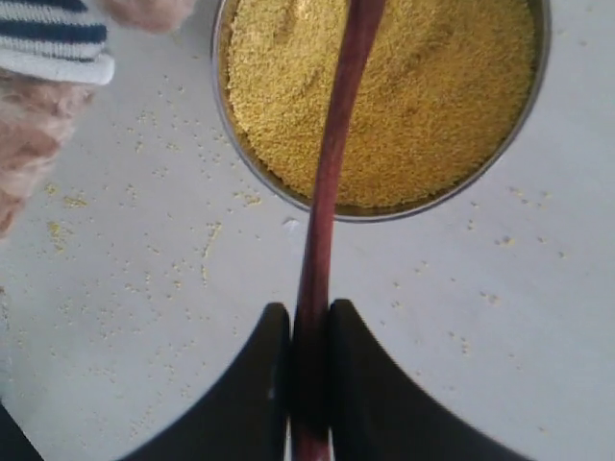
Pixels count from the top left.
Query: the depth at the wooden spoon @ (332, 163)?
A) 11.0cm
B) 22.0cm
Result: A)
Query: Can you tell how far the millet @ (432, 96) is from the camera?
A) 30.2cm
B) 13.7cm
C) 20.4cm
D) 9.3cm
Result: C)
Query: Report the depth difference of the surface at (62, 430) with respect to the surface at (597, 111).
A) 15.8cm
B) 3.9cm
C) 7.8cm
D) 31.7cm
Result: A)
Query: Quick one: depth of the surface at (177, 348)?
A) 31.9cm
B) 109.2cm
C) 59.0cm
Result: A)
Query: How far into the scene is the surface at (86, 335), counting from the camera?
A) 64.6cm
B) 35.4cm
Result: B)
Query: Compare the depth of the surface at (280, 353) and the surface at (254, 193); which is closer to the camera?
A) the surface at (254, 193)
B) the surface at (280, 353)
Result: B)
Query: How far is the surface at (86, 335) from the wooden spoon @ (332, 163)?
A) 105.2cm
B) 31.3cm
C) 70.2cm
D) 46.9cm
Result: B)
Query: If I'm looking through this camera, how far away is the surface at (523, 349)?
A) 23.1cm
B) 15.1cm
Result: A)
